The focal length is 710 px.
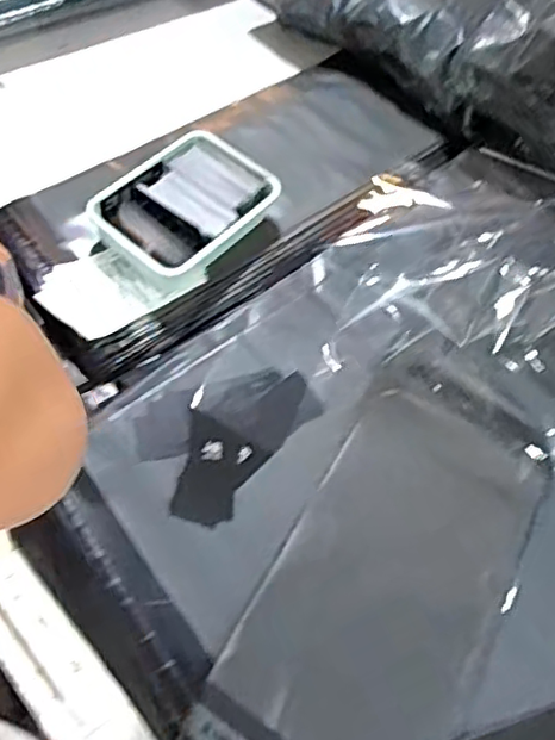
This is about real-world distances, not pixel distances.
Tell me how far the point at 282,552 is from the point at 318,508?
0.045m

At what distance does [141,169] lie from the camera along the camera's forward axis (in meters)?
0.702

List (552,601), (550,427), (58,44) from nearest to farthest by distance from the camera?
(552,601) → (550,427) → (58,44)

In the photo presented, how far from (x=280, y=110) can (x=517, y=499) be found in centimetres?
49.2

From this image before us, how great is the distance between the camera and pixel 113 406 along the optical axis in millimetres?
606

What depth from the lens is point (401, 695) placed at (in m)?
0.539

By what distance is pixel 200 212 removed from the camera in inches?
27.15

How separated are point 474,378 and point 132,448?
0.985ft

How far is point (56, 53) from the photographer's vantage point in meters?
0.867

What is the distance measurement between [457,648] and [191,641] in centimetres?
19.1

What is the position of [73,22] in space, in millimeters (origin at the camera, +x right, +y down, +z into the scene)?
(-261, -445, 842)

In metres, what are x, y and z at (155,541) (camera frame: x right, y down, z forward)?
(-0.095, 0.129, 0.567)

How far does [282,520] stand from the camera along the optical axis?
583 mm

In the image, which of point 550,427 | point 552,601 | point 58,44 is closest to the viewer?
point 552,601

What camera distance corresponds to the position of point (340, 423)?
2.033 ft

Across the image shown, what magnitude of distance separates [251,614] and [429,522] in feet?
0.512

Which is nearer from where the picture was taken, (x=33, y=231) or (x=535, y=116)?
(x=33, y=231)

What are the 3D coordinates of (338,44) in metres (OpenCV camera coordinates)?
(0.081, -0.423, 0.886)

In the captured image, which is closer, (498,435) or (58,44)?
(498,435)

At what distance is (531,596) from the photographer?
1.904ft

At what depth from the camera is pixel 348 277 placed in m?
0.698
